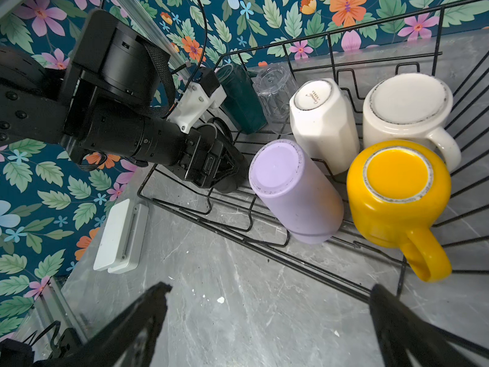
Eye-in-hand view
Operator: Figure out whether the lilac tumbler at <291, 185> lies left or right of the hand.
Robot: Pretty sure it's right.
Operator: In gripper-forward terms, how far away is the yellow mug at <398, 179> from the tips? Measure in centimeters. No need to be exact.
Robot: I'd say 9 cm.
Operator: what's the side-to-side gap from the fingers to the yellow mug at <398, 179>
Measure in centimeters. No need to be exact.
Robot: Roughly 11 cm to the right for the yellow mug at <398, 179>.
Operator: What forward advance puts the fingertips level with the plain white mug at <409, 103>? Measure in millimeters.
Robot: Looks like 165 mm.
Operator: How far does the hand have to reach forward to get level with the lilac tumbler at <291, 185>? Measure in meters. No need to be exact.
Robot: About 0.10 m along the axis.
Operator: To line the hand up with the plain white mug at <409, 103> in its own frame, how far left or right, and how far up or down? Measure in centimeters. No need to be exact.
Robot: To center the plain white mug at <409, 103> on the tool axis, the gripper moves 15 cm to the right and 5 cm up.
